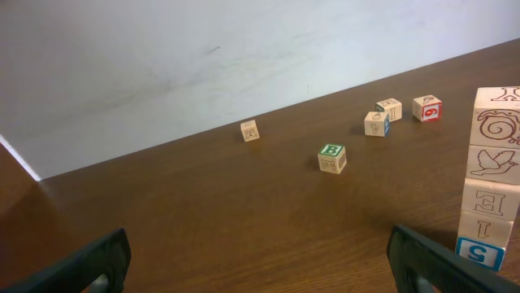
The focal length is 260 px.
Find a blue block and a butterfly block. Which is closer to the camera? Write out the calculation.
Blue block: at (475, 251), depth: about 22.1 cm
Butterfly block: at (331, 155), depth: about 37.1 cm
Compare the depths: 22.1 < 37.1
Closer to the camera: blue block
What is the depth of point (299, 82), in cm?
60.6
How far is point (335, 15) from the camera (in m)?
0.543
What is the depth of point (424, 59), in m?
0.609
